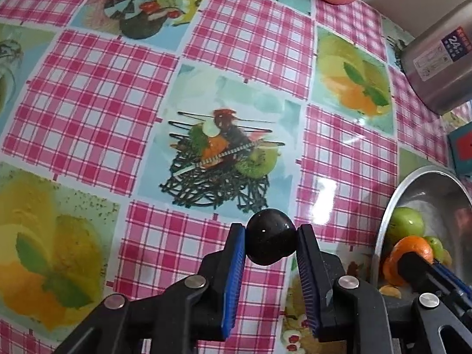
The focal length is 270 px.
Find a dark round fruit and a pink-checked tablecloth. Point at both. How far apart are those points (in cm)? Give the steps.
Dark round fruit: at (271, 243), depth ≈ 11.8 cm
Pink-checked tablecloth: at (89, 98), depth ≈ 17.0 cm
Gap across the image ≈ 16.4 cm
Depth gap = 17.0 - 11.8 = 5.2 cm
Distance = sqrt(gap across the image^2 + depth gap^2) = sqrt(16.4^2 + 5.2^2) = 17.2 cm
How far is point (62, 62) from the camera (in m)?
0.165
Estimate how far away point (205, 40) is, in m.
0.223
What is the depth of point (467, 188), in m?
0.339
